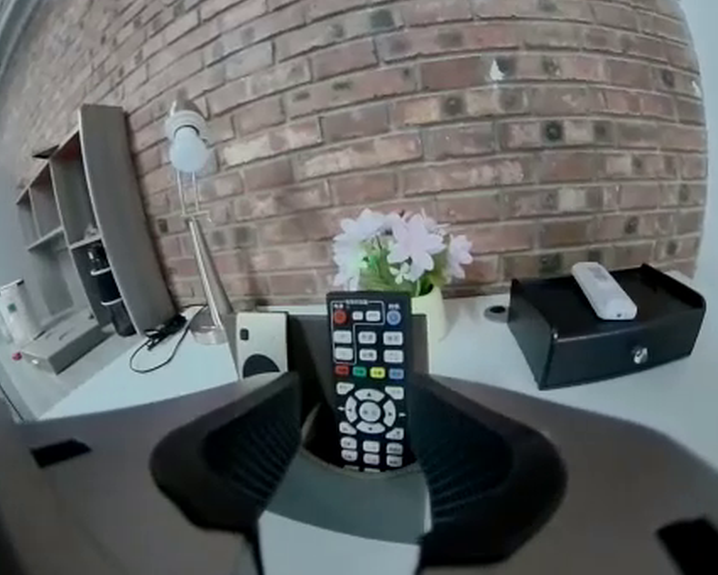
> Order the point at 228,188 and the point at 512,102 by distance to the camera: which is closest?
the point at 512,102
> Does the point at 205,66 or the point at 350,433 sit farther from the camera?
the point at 205,66
> How far does the camera sit from the point at 318,178? (Unit: inches) Round it. Say it as you would aloud.
seventeen inches
> camera to the point at 435,154 distance pls
(Unit: inches) Round it. Say it as you would aloud.
fifteen inches
> distance from the point at 512,102 to the point at 205,66? (Unit: inches) Round it. Say it as you would aloud.
twenty-four inches
> How far is the point at 318,178 located from the point at 435,154? (Unit: inches) Round it. Say it as you would aloud.
eight inches
> Compute the depth of the point at 396,26 in camera coordinates. (Unit: inches) Round it. Say it as you would aloud.
twelve inches
